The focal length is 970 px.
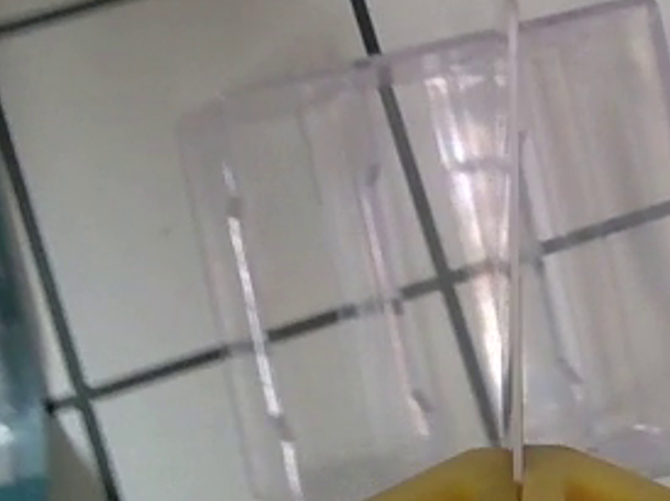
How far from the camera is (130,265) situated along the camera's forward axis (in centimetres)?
27.1

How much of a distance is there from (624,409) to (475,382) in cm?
4.2

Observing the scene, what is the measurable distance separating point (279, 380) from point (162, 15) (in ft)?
0.338

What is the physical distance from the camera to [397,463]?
269mm

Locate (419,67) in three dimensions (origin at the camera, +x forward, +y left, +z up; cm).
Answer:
(26.3, -2.3, 5.0)

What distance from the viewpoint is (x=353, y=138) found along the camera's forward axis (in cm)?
26.5

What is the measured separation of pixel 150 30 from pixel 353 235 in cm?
7.8

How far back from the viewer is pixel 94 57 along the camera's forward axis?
26.9cm

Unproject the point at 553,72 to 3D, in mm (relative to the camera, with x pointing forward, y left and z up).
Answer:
(260, -60, 49)

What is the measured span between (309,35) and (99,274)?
85 millimetres

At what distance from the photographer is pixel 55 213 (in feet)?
0.891

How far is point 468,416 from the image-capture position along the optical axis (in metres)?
0.267

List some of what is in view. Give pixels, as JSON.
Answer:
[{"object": "clear tray", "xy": [627, 257]}, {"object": "credit card", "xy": [514, 189]}]

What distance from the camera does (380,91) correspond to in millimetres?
264

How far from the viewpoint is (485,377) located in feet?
0.873
